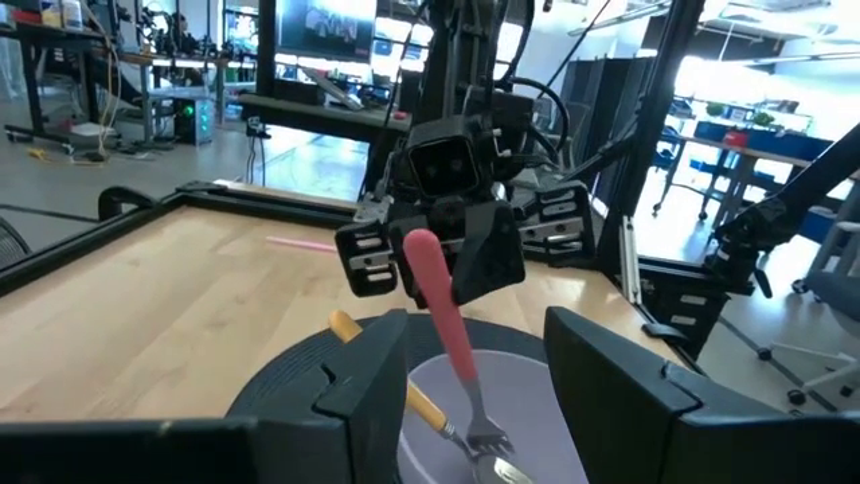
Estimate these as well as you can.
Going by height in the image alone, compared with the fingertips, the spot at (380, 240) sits higher.
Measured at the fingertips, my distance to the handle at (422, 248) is 11.8 cm.
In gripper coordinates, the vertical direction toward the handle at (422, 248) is down.
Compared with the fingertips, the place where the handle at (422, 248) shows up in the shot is higher.
